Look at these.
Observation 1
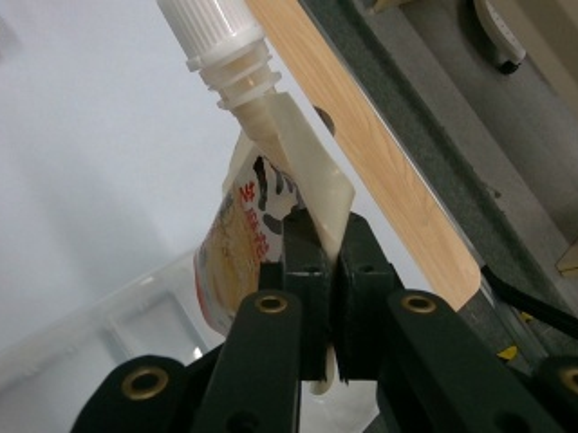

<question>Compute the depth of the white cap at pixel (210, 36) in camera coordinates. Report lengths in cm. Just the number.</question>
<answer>8.5</answer>
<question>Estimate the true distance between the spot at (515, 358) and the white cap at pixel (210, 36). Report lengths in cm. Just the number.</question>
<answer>139.8</answer>
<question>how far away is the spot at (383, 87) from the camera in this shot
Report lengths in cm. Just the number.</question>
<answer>135.2</answer>
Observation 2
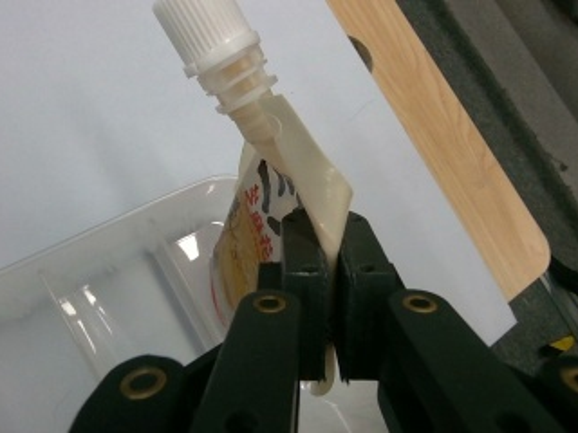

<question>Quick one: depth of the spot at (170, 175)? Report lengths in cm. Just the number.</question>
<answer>25.3</answer>
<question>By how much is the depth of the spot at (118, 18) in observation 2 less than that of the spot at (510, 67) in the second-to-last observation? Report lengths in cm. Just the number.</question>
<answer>133.4</answer>
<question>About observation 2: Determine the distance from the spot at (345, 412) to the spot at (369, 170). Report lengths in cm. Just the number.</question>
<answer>16.6</answer>
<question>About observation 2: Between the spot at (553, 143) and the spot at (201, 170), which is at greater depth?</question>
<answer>spot at (553, 143)</answer>
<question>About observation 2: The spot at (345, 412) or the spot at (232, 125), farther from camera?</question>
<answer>spot at (232, 125)</answer>
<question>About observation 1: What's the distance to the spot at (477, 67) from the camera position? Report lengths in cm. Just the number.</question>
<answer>157.5</answer>
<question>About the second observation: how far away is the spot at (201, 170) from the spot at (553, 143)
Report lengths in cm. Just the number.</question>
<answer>132.9</answer>
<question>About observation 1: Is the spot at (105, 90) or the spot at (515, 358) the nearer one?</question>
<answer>spot at (105, 90)</answer>
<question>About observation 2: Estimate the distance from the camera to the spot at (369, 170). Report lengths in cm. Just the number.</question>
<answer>29.7</answer>
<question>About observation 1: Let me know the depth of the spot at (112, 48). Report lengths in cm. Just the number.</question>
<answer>34.4</answer>
